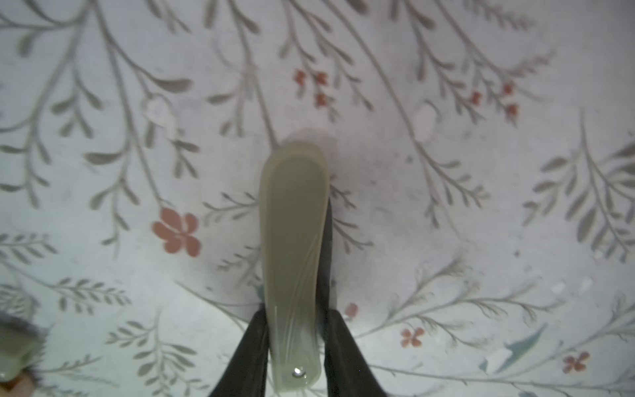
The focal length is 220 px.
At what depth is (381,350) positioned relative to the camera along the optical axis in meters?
0.096

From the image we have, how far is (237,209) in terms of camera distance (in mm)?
76

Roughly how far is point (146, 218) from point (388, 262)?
8.8 cm

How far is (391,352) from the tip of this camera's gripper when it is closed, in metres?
0.041

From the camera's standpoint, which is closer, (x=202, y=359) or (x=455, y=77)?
(x=455, y=77)

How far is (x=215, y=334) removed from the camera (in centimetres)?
9.3

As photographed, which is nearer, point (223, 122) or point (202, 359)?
point (223, 122)

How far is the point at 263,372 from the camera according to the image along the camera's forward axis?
0.266ft

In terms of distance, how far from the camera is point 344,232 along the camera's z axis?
0.261 feet

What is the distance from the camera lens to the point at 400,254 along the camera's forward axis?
8.3cm

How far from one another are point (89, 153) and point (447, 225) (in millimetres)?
122

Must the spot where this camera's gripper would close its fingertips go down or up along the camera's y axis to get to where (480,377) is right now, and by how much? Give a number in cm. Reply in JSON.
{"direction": "down", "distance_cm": 2.8}

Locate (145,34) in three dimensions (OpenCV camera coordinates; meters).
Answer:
(-0.043, -0.042, 0.061)

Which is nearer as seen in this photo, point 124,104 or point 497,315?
point 124,104

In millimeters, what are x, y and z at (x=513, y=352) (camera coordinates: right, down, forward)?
(93, 64, 98)

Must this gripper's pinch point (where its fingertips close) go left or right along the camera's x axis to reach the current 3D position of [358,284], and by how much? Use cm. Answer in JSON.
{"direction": "right", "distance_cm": 2.2}

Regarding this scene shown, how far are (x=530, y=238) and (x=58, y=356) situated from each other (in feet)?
0.651

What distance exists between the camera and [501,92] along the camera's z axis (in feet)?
0.216

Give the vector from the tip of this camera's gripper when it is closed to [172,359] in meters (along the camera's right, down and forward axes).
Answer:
(-0.057, 0.017, 0.003)

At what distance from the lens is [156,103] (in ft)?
0.217

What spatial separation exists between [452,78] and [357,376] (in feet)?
0.274

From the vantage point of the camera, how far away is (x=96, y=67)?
6.3 centimetres

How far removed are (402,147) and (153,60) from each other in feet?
0.254

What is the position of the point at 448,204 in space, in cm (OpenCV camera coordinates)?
(5.1, 0.2, 7.7)

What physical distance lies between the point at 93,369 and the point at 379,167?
147 mm
